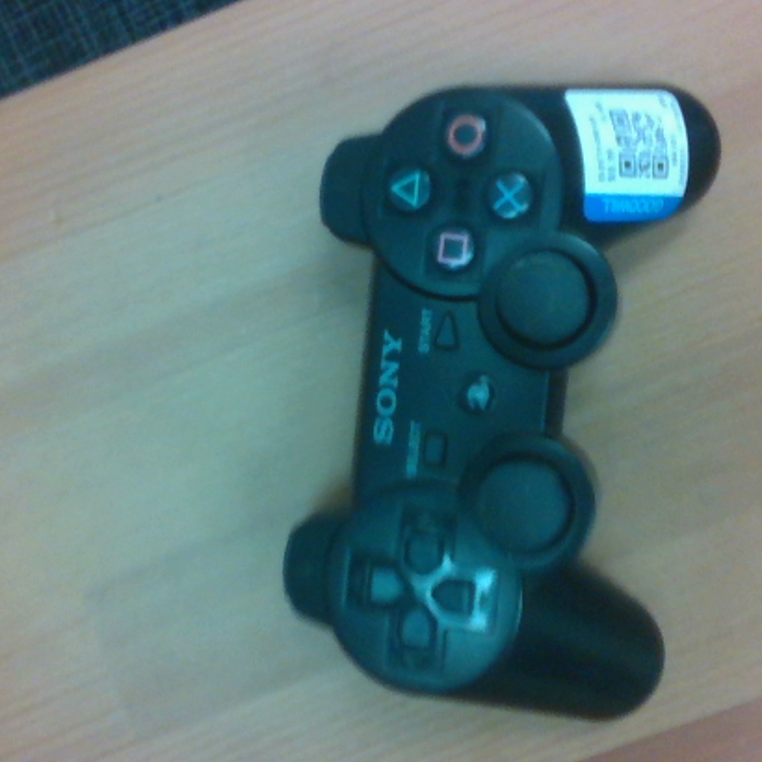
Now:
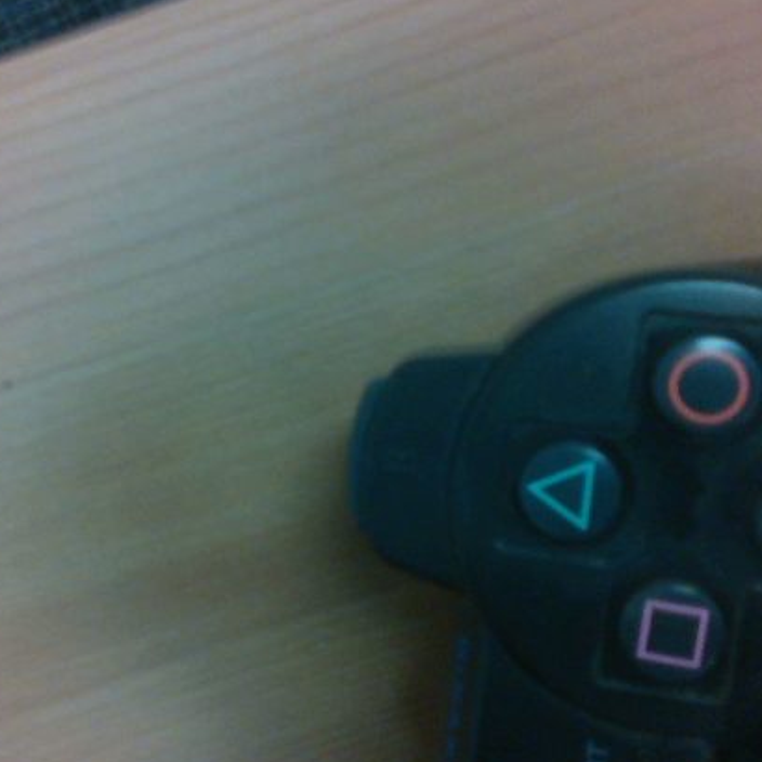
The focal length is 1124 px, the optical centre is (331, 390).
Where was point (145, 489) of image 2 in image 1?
[228, 252]
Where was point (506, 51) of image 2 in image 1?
[403, 21]
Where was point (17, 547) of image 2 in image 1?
[163, 284]
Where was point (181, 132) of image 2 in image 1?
[243, 68]
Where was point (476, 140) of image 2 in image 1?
[391, 66]
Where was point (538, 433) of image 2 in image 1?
[397, 164]
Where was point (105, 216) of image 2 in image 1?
[206, 112]
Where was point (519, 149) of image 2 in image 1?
[412, 69]
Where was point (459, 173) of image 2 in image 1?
[383, 83]
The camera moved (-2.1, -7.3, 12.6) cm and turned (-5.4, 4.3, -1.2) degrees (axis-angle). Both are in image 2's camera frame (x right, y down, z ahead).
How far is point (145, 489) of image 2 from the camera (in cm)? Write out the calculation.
Match in image 1: (228, 252)
Lens distortion: small
With the camera's turn undone = (228, 252) rotated by (5.4, -4.3, 1.2) degrees = (144, 138)
Parallax in y = 138 − 489 = -351 px
Pixels from centre = 138 − 390 = -252 px
Depth = (focal length × move down − pixels from centre × move ahead) ÷ parallax = (1124 × (-7.3) − (-252) × 12.6) ÷ (-351) = (-8205.2 − (-3175.2)) ÷ (-351) = -5030 ÷ (-351) = 14.3 cm
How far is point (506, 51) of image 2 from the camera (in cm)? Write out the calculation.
Match in image 1: (403, 21)
Lens distortion: small
With the camera's turn undone = (403, 21) rotated by (5.4, -4.3, 1.2) degrees = (329, -99)
Parallax in x = 329 − 506 = -177 px
Pixels from centre = 329 − 331 = -2 px
Depth = (focal length × move right − pixels from centre × move ahead) ÷ parallax = (1124 × (-2.1) − (-2) × 12.6) ÷ (-177) = (-2360.4 − (-25.2)) ÷ (-177) = -2335.2 ÷ (-177) = 13.2 cm
